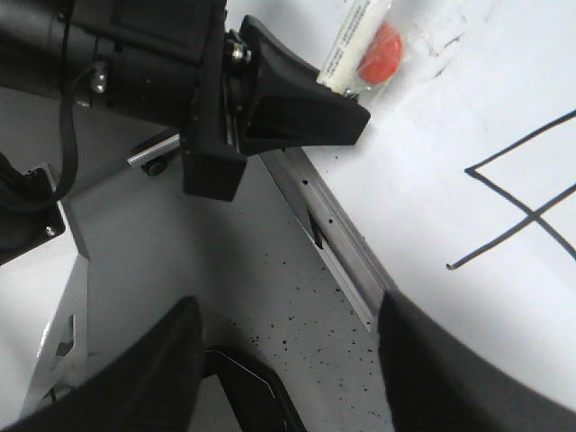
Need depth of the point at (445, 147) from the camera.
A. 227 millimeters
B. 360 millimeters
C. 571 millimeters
A.

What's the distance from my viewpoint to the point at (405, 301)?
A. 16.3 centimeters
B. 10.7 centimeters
B.

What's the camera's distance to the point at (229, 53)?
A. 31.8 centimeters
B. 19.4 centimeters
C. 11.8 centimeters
B.

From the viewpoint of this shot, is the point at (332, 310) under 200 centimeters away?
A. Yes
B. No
A.

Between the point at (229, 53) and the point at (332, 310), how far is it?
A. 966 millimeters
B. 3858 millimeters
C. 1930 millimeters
A.

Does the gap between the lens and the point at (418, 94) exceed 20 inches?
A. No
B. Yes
A.

